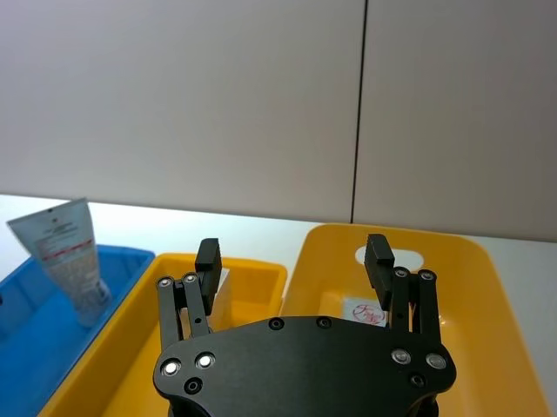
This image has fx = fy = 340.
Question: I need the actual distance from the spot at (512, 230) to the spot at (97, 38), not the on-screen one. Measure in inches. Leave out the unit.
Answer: 26.5

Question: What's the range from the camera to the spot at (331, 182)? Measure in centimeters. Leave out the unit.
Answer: 53.2

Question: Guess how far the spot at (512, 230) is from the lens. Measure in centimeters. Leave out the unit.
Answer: 51.3

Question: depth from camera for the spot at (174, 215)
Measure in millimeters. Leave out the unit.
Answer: 621

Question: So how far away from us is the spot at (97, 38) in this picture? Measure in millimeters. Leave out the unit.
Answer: 483

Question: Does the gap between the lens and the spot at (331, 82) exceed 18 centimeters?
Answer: Yes.

